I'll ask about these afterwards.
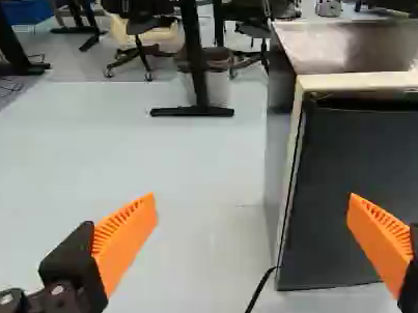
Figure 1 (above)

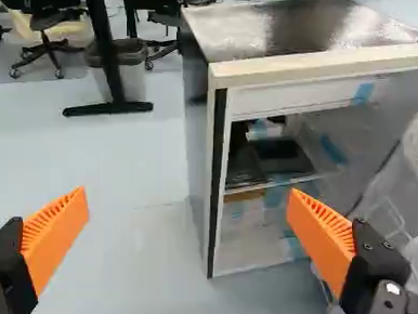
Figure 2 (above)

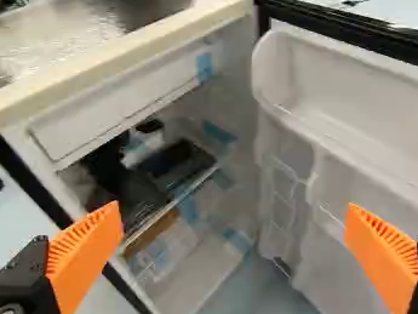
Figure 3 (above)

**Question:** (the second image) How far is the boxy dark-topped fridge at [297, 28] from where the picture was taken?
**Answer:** 0.53 m

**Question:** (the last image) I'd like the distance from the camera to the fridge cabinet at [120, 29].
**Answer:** 0.42 m

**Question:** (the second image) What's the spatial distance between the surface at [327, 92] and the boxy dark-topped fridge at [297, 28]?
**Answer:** 0.15 m

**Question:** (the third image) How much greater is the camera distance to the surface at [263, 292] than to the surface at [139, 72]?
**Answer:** 0.40 m

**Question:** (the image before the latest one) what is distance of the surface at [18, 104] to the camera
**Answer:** 1.63 m

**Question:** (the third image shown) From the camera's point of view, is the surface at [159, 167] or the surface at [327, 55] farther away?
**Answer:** the surface at [159, 167]

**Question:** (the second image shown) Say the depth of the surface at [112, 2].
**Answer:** 3.36 m

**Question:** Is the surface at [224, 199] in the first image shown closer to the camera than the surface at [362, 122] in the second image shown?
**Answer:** no

